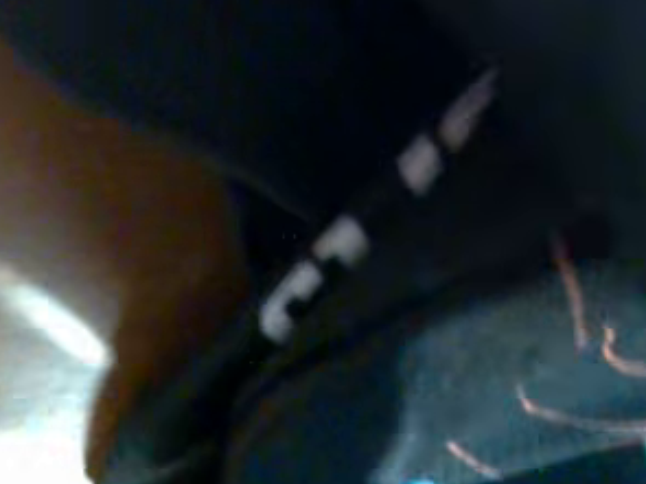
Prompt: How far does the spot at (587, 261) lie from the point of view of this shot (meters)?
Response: The camera is 0.098 m from the spot at (587, 261).

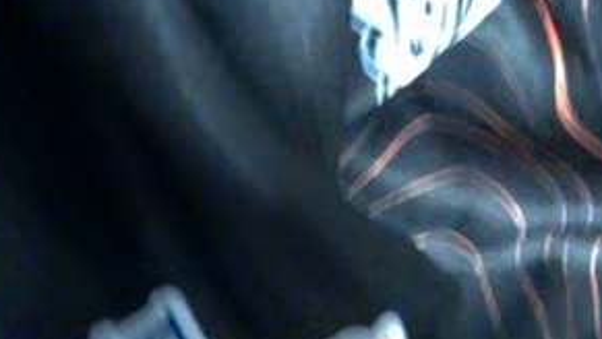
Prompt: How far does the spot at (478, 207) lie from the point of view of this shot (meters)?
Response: The camera is 0.136 m from the spot at (478, 207).

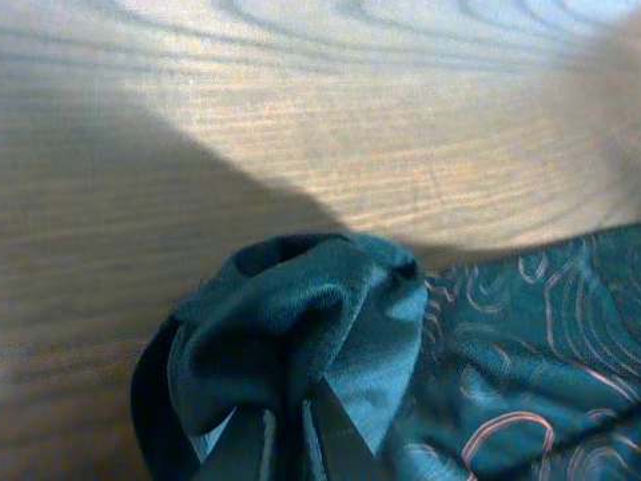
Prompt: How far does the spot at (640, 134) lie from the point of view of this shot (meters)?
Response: The camera is 0.524 m from the spot at (640, 134).

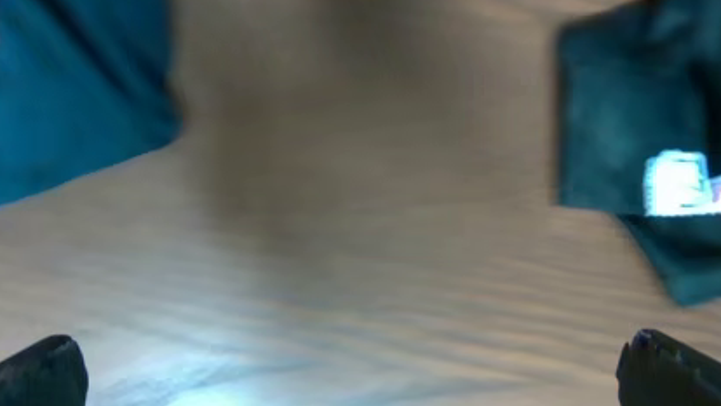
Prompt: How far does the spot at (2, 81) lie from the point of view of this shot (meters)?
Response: The camera is 0.201 m from the spot at (2, 81).

